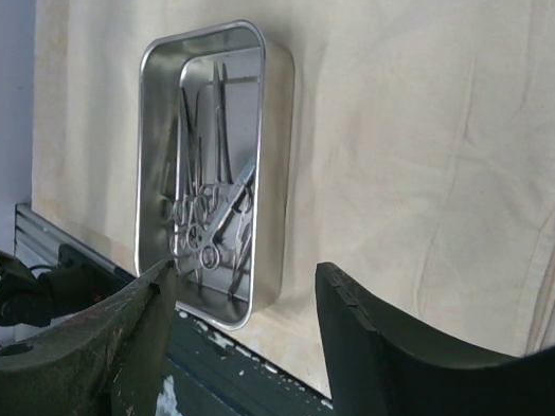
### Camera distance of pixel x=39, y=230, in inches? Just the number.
26.9

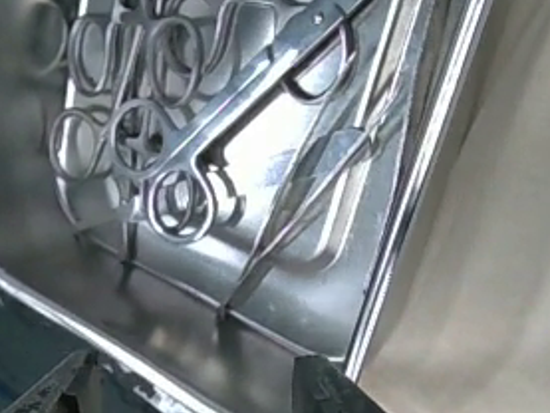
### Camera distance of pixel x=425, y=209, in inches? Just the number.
8.7

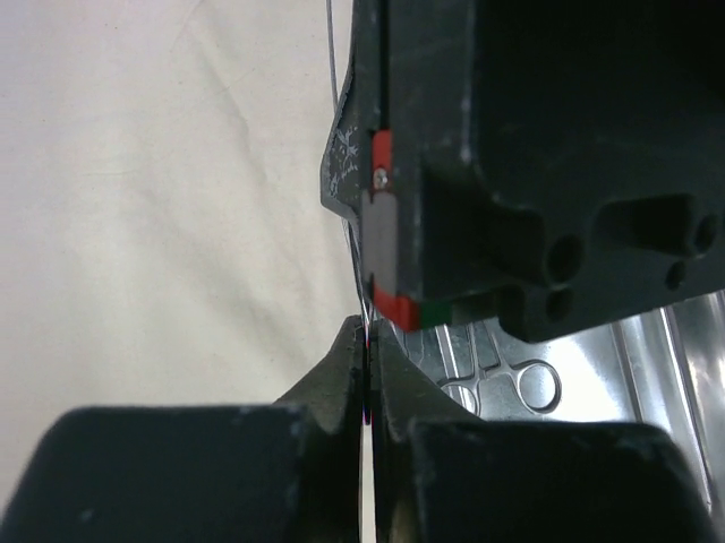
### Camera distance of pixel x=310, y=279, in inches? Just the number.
9.7

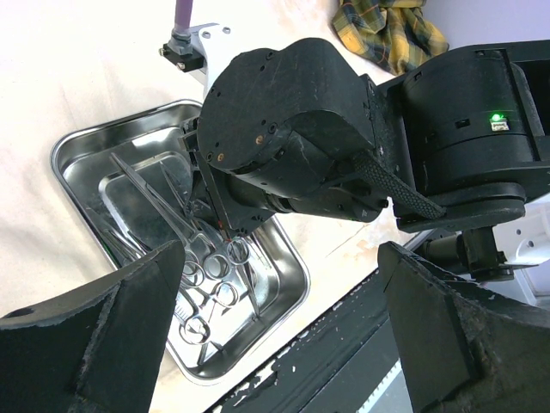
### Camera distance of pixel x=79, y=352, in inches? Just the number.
2.9

